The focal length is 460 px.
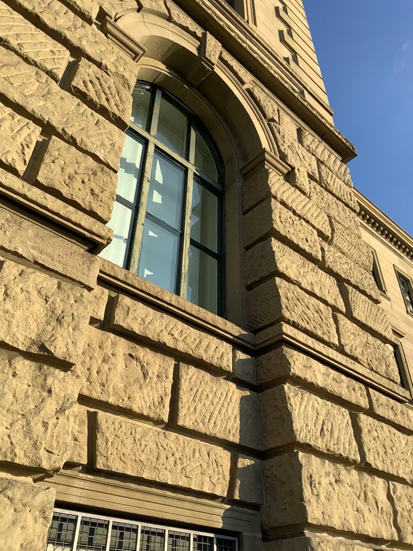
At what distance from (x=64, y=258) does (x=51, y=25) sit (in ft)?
6.53

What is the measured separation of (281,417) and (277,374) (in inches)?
13.3

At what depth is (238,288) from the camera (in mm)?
4348

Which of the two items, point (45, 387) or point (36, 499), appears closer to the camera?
point (36, 499)

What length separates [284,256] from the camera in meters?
4.37

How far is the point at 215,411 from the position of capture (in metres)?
3.25

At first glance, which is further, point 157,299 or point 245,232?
point 245,232

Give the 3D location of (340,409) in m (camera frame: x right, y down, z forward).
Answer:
(1.11, 1.14, 3.77)

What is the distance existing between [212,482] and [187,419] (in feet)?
1.39

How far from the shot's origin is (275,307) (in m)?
3.83

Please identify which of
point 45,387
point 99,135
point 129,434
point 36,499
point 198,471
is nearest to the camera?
point 36,499

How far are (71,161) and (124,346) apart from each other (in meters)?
1.24

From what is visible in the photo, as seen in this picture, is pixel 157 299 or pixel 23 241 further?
pixel 157 299

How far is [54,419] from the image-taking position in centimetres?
206

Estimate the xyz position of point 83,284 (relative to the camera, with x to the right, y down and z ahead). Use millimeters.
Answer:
(-691, 80, 2596)

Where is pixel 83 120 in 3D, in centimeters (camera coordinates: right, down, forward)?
(-86, -105, 322)

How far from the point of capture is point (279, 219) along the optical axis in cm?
466

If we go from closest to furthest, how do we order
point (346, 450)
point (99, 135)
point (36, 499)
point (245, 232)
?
point (36, 499)
point (99, 135)
point (346, 450)
point (245, 232)

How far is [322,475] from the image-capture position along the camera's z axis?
3.18 meters

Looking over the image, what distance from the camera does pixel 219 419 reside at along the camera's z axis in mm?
3238

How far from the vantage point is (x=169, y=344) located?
10.6 feet

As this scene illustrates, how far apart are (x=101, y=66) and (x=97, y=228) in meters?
1.64

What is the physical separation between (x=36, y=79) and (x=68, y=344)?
1866 millimetres
